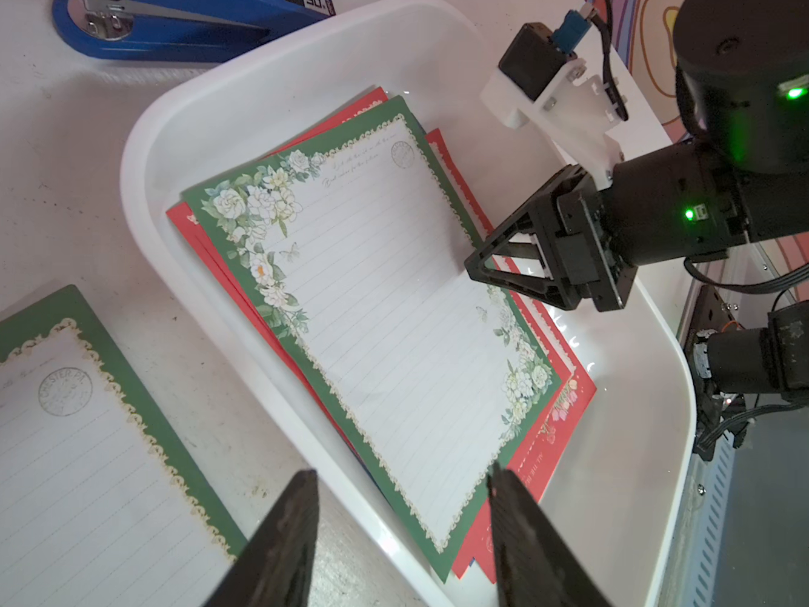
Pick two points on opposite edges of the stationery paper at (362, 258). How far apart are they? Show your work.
Real span: about 24.0 cm
Opposite edges: (293, 149), (491, 461)
Span in the image = sqrt((491 - 293)^2 + (461 - 149)^2) = 370 px
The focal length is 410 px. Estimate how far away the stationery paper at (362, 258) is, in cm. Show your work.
Depth = focal length * real span / span in the image = 410 * 24.0 / 370 = 26.6 cm
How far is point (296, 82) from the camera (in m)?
0.225
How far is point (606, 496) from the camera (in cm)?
29.1
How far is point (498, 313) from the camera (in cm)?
31.9
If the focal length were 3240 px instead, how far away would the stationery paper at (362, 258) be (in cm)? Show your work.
Depth = focal length * real span / span in the image = 3240 * 24.0 / 370 = 210.2 cm
